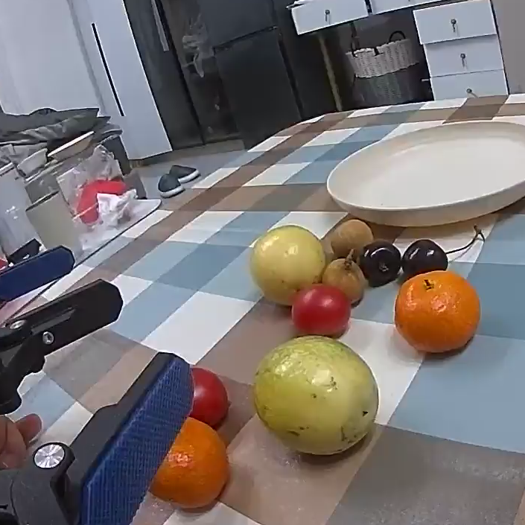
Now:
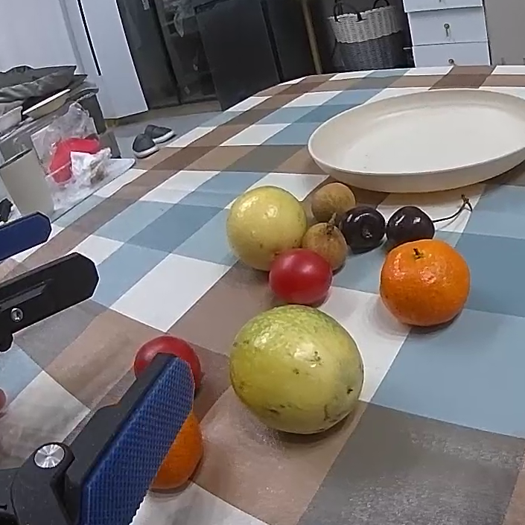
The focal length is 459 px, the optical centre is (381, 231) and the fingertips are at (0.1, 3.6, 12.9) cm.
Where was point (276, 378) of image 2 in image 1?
[295, 402]
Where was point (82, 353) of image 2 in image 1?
[114, 387]
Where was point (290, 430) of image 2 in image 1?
[310, 451]
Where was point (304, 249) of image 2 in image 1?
[323, 284]
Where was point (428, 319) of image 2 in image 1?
[441, 345]
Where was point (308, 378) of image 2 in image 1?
[325, 402]
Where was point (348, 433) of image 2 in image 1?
[365, 454]
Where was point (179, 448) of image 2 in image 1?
[202, 467]
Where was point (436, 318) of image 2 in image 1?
[448, 344]
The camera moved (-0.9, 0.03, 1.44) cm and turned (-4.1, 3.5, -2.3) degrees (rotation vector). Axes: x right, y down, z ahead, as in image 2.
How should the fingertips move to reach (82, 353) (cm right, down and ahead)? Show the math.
Same point in image 1: (114, 387)
Lens distortion: too large to triangulate
Depth ≈ 25.6 cm
Right of the camera ≈ -20.4 cm
Down from the camera ≈ 8.3 cm
From the fingertips = (right, down, depth) - fingertips = (-20.4, 8.3, 25.6) - (0.1, 3.6, 12.9) = (-20.5, 4.7, 12.7) cm
Between the fingers? no
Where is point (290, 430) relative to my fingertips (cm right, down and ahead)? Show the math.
Same point in image 1: (310, 451)
Lens distortion: too large to triangulate
Depth ≈ 17.2 cm
Right of the camera ≈ -3.7 cm
Down from the camera ≈ 8.1 cm
From the fingertips = (right, down, depth) - fingertips = (-3.7, 8.1, 17.2) - (0.1, 3.6, 12.9) = (-3.8, 4.5, 4.3) cm
Between the fingers? no
